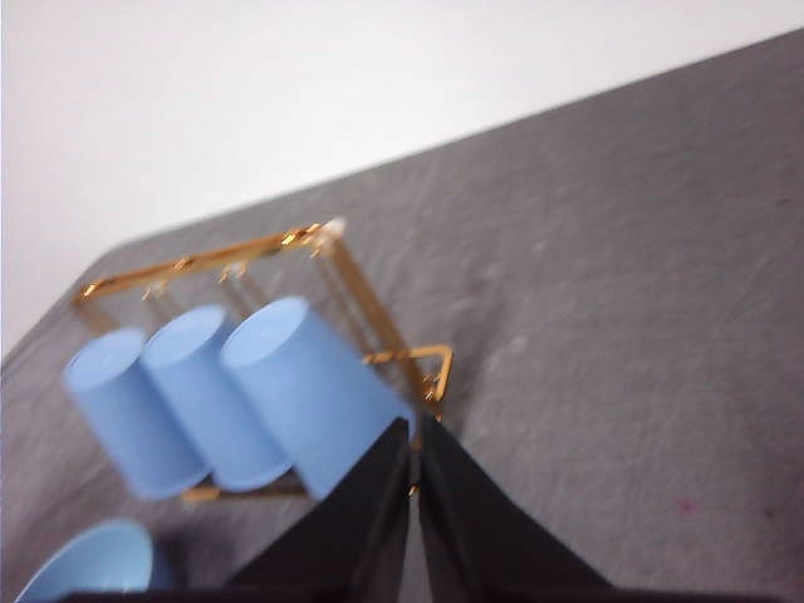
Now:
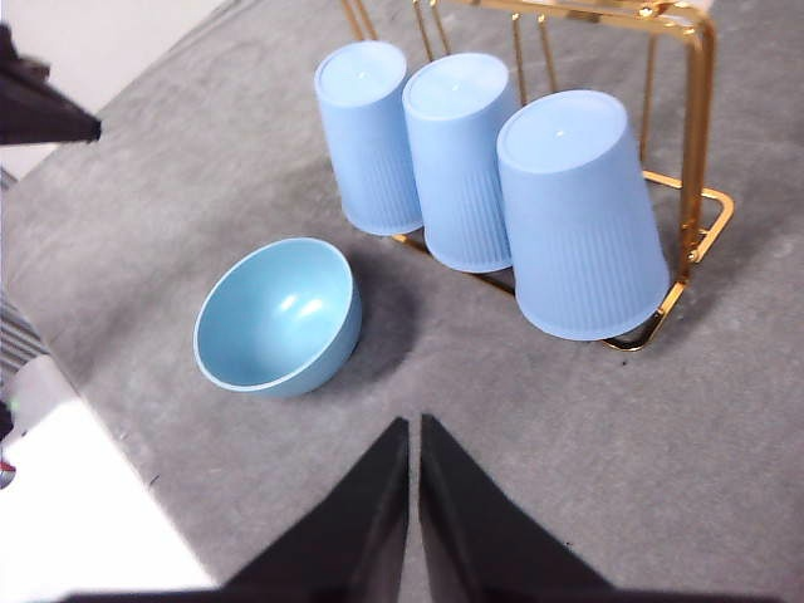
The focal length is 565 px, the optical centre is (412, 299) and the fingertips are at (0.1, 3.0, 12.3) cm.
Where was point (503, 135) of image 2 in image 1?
[225, 348]
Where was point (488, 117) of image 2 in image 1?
[215, 345]
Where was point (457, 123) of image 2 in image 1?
[191, 357]
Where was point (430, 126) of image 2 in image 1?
[169, 368]
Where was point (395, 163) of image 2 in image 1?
[161, 421]
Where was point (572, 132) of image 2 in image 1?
[273, 326]
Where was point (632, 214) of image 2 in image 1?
[345, 366]
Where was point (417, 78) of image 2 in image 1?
[153, 341]
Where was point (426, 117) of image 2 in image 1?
[164, 362]
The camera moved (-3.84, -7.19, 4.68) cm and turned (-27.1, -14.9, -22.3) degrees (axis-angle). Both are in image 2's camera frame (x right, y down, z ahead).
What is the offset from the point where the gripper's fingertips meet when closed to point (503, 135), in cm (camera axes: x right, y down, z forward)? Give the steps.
In image 1: (225, 348)
Lens distortion: small
Without the rotation = (225, 348) rotated by (27.1, 14.9, 22.3) degrees = (417, 27)
Shift in y = 27 - 135 = -108 px
Pixels from centre = 27 - 299 = -272 px
Depth = (focal length * move down - pixels from centre * move ahead) / shift = (565 * (-7.19) - (-272) * 4.68) / (-108) = (-4062.35 - (-1272.96)) / (-108) = -2789.39 / (-108) = 25.8 cm
Right of the camera = (x - centre x) * depth / focal length = (503 - 412) * 25.8 / 565 = 4.2 cm
Down from the camera = (y - centre y) * depth / focal length = (135 - 299) * 25.8 / 565 = -7.5 cm
Offset = (right, down, depth) - fingertips = (4.2, -7.5, 25.8) - (0.1, 3.0, 12.3) = (4.1, -10.5, 13.5) cm
Between the fingers? no
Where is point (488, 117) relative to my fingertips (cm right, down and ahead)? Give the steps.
In image 1: (215, 345)
Lens distortion: small
Without the rotation = (215, 345) rotated by (27.1, 14.9, 22.3) degrees = (408, 20)
Shift in y = 20 - 117 = -97 px
Pixels from centre = 20 - 299 = -279 px
Depth = (focal length * move down - pixels from centre * move ahead) / shift = (565 * (-7.19) - (-279) * 4.68) / (-97) = (-4062.35 - (-1305.72)) / (-97) = -2756.63 / (-97) = 28.4 cm
Right of the camera = (x - centre x) * depth / focal length = (488 - 412) * 28.4 / 565 = 3.8 cm
Down from the camera = (y - centre y) * depth / focal length = (117 - 299) * 28.4 / 565 = -9.1 cm
Offset = (right, down, depth) - fingertips = (3.8, -9.1, 28.4) - (0.1, 3.0, 12.3) = (3.7, -12.1, 16.1) cm
Between the fingers? no
